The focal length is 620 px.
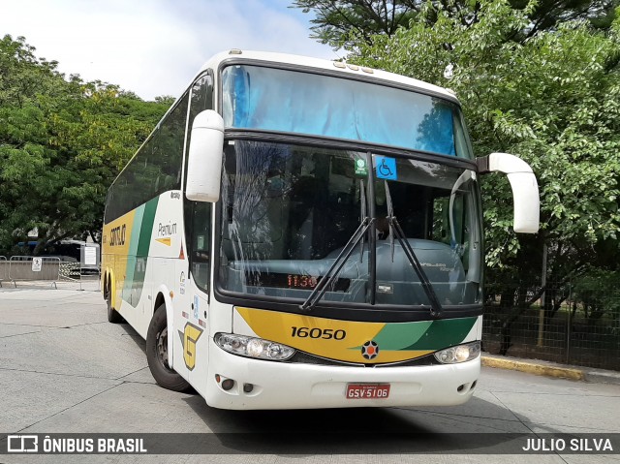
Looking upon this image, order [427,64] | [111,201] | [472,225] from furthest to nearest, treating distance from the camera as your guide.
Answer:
[111,201], [427,64], [472,225]

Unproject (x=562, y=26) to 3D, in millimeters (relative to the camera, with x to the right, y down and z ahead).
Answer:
(4507, -3668, 11000)

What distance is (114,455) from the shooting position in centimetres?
488

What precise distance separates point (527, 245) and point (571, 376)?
8.44 ft

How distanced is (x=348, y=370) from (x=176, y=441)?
64.2 inches

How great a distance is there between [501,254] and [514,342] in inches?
74.1

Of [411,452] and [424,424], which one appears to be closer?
[411,452]

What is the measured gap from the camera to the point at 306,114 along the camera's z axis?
5.50m

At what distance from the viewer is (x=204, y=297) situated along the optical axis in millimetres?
5258

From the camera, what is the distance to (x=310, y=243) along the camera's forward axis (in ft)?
17.0

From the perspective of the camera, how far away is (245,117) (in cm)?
530

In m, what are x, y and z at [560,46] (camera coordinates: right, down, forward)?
(4.26, -3.15, 10.47)

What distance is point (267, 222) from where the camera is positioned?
16.8 feet

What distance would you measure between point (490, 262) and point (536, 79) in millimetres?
3286

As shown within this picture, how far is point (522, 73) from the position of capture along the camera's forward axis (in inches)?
416

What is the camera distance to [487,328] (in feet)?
37.8

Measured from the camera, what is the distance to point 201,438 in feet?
17.7

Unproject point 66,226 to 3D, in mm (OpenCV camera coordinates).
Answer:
(-12121, -289, 30641)

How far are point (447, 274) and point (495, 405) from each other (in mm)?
3028

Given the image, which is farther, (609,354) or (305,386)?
(609,354)

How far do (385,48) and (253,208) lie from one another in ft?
30.5

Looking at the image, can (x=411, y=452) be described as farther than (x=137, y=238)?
No

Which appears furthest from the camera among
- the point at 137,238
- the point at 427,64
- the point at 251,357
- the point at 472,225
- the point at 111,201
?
the point at 111,201
